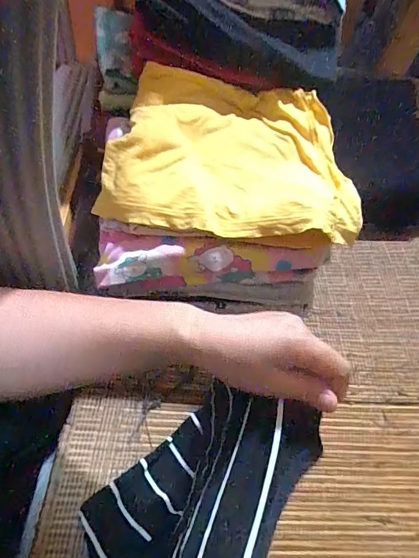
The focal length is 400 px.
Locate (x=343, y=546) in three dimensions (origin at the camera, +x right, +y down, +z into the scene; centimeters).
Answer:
(14.2, 28.4, 42.5)

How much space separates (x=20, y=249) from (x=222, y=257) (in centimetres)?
18.3

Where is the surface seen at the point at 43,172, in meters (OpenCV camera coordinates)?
(-0.114, -0.073, 0.274)

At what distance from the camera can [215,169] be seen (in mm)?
422

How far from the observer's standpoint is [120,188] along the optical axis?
15.03 inches

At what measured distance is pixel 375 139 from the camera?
2.827ft

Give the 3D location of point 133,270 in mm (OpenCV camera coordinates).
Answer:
(-74, -8, 389)

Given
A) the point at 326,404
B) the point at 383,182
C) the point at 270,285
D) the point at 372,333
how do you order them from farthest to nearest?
the point at 383,182
the point at 372,333
the point at 270,285
the point at 326,404

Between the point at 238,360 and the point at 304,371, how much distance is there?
1.88 inches

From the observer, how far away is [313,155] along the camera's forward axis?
1.401ft

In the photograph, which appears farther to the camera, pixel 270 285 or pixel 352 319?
pixel 352 319

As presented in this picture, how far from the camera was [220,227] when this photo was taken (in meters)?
0.39

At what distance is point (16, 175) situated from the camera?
10.72 inches

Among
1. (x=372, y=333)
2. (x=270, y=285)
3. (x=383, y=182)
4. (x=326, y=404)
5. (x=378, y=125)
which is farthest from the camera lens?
(x=378, y=125)

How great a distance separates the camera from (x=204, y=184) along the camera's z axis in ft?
1.33

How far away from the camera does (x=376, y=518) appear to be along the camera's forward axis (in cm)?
44.1

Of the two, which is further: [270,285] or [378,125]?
[378,125]

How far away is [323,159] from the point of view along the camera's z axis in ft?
1.39

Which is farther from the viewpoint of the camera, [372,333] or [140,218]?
[372,333]

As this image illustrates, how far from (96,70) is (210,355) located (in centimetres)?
38.0

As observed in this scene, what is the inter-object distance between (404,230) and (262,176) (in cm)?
35.3

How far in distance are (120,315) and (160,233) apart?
0.10 meters

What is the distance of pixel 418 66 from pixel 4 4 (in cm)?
84.8
